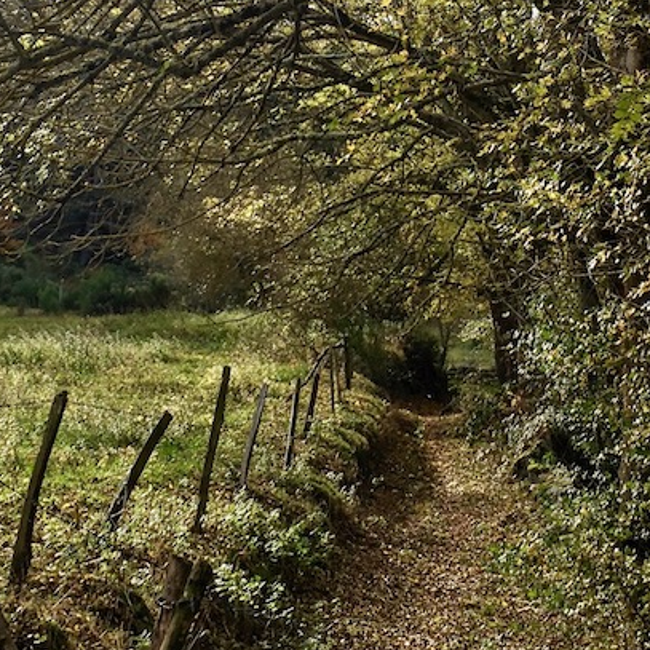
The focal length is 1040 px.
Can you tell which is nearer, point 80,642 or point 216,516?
point 80,642

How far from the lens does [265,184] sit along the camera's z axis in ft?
55.0

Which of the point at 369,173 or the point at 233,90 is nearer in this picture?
the point at 233,90

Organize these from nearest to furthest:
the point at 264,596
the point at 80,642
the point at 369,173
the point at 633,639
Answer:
the point at 80,642
the point at 633,639
the point at 264,596
the point at 369,173

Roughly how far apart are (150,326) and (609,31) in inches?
972

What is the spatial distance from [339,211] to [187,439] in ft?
11.3

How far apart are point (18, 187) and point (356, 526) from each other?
637 cm

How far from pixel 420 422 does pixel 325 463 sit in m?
10.2

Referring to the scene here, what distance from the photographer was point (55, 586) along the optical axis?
6.31 m

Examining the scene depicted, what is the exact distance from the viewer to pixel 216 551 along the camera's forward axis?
27.4 feet

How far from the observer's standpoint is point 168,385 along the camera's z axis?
58.7 ft

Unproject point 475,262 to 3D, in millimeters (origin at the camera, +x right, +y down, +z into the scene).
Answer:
(2221, -907, 15433)

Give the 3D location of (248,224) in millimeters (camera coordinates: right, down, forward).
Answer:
(-1329, -1735, 18403)

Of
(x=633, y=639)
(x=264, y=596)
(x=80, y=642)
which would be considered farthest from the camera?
(x=264, y=596)

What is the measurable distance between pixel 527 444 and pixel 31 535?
307 inches

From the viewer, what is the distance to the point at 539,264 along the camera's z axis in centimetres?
959

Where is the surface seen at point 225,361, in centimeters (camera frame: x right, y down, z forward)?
(-224, 85, 2378)

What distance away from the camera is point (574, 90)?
7.81 meters

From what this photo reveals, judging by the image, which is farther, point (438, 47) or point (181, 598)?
point (438, 47)

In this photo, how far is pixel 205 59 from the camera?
6.95 metres

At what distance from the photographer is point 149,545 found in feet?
24.7

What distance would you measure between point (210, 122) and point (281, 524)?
4.09 m

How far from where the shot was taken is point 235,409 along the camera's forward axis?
1594cm
